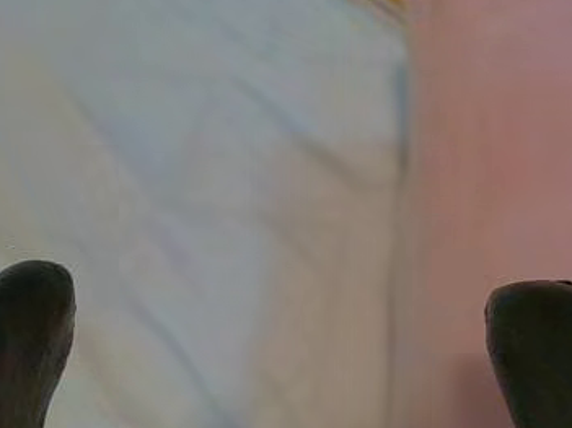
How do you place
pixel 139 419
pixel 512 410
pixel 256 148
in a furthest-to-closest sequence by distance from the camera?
pixel 256 148 → pixel 139 419 → pixel 512 410

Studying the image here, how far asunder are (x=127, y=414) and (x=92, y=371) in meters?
0.025

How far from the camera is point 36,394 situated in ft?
0.283

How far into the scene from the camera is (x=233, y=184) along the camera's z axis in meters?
0.318

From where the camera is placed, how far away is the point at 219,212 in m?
0.309

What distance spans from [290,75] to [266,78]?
1.3 cm

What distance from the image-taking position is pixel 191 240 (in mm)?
302

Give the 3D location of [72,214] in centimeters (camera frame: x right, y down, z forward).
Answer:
(-10.4, 0.0, 31.4)

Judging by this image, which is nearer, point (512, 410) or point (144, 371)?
point (512, 410)

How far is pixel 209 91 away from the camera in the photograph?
13.90 inches

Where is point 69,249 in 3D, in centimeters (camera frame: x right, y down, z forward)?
(-10.2, 1.7, 30.3)

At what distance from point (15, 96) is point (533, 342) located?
1.111 ft

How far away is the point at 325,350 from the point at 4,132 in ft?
0.697

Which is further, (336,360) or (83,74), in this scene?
(83,74)

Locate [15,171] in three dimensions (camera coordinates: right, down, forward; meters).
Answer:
(-0.141, -0.022, 0.332)

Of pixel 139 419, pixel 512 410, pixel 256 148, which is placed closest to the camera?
pixel 512 410

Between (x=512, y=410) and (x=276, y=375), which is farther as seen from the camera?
(x=276, y=375)

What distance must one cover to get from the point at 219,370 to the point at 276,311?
3.5cm

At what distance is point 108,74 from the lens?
14.42 inches

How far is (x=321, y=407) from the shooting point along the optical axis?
257 millimetres

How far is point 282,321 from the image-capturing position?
0.277 m

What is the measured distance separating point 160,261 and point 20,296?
21.0cm

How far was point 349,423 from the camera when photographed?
0.254 meters
